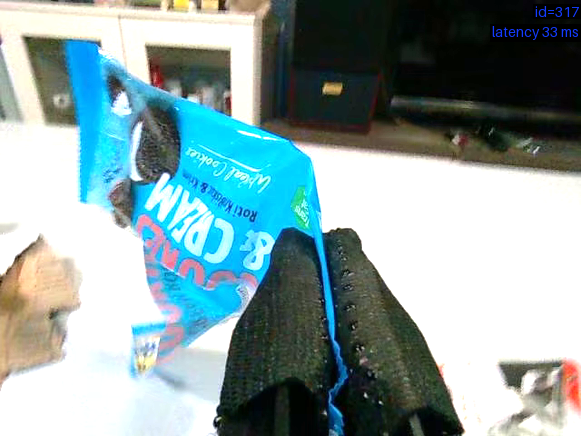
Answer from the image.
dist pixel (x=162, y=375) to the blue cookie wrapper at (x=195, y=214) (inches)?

approx. 3.8 inches

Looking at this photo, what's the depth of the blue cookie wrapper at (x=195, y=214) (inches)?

approx. 5.6 inches

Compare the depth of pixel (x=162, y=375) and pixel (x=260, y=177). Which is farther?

pixel (x=162, y=375)

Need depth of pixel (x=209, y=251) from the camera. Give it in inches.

approx. 5.6 inches

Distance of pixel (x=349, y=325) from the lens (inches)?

approx. 2.5 inches

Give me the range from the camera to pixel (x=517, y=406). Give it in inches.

approx. 6.8 inches

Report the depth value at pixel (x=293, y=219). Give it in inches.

approx. 4.4 inches

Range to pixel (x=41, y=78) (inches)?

approx. 40.7 inches

